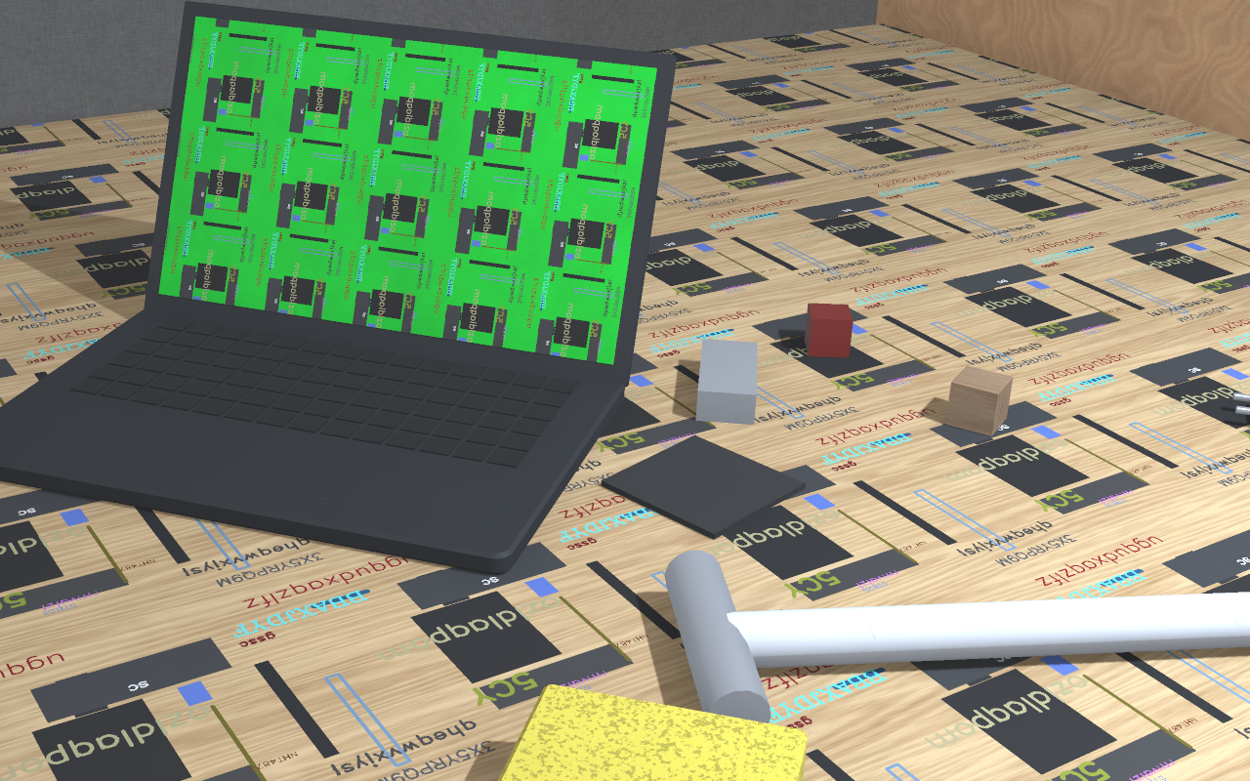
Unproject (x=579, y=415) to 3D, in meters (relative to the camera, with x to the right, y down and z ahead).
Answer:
(-0.025, 0.014, 0.919)

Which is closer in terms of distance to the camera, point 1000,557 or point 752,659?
point 752,659

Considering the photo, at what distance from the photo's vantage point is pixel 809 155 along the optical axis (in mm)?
1421

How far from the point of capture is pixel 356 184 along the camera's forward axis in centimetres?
99.6

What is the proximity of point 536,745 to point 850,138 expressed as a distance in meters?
0.955

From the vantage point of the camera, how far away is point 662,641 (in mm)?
742

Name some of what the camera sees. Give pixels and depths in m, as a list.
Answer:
- laptop (370, 288): 0.995 m
- tile (703, 486): 0.868 m

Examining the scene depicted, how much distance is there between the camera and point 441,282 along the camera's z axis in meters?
0.985

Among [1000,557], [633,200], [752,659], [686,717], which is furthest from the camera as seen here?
[633,200]

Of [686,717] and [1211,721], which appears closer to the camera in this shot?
[686,717]

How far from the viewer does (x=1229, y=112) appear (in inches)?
60.26

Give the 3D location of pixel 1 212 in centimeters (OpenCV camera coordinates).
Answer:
(-45.7, -13.1, 120.8)

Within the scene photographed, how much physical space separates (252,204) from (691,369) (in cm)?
28.9

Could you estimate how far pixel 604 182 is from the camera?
96.0 centimetres

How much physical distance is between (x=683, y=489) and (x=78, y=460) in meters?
0.312

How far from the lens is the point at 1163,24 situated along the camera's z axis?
1.573 meters

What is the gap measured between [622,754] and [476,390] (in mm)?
358

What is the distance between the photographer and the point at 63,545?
79.4 cm
